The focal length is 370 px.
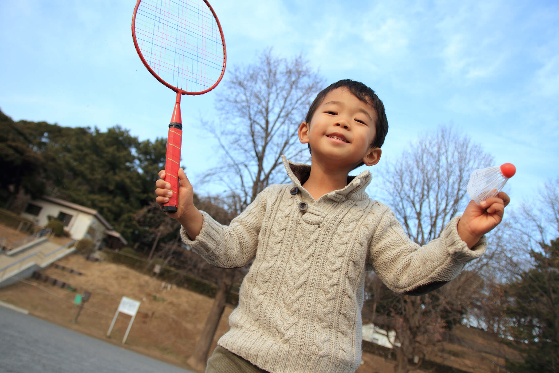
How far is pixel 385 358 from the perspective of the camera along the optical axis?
21778 millimetres

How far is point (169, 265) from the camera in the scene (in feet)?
91.2

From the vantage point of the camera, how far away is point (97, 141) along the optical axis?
40061mm

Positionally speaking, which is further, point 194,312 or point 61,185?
point 61,185

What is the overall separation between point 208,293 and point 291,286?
26054 mm

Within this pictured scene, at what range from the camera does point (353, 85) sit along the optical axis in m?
2.18

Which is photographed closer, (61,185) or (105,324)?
(105,324)

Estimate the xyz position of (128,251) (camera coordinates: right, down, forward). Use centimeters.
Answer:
(-1218, 530, 2954)

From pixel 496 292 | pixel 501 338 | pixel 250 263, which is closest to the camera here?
pixel 250 263

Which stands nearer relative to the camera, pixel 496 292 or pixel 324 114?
pixel 324 114

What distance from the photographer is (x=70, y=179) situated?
39.0 meters

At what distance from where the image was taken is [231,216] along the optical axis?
46.3 feet

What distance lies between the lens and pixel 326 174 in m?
2.16

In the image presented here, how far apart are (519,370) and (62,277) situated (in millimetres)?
26669

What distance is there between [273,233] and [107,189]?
40.7 meters

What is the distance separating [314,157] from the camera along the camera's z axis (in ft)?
7.16

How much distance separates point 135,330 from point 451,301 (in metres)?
13.9

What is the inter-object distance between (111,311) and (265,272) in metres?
20.7

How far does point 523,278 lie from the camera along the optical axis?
16325mm

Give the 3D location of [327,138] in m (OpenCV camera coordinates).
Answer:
(0.27, -0.27, 2.03)

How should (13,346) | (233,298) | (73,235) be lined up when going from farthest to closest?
1. (73,235)
2. (233,298)
3. (13,346)

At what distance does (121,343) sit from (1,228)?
18.2 m

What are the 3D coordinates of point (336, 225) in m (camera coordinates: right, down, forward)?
(0.30, 0.20, 1.91)
